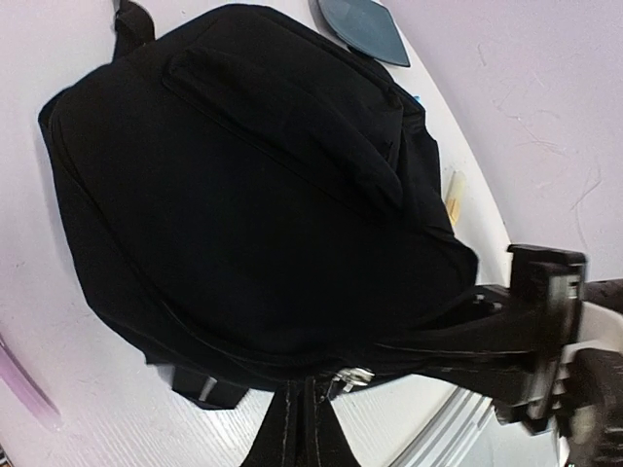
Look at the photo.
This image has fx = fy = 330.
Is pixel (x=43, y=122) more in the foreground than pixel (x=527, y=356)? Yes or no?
No.
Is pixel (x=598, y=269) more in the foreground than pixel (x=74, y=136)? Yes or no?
No.
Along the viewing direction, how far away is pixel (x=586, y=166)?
Depth: 0.468m.
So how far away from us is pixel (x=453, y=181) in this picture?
That's 0.539m.
